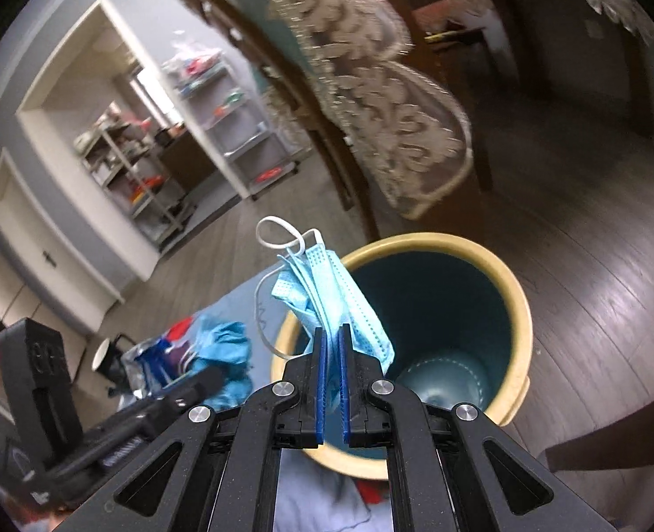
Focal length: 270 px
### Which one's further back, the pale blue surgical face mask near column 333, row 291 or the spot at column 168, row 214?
The spot at column 168, row 214

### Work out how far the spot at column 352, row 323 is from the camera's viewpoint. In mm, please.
135 millimetres

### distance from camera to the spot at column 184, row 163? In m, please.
3.075 metres

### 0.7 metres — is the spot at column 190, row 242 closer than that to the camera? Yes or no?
No

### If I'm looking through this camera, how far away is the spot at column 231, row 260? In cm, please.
119.7 centimetres

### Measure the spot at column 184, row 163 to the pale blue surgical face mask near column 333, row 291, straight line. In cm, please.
376.5 centimetres

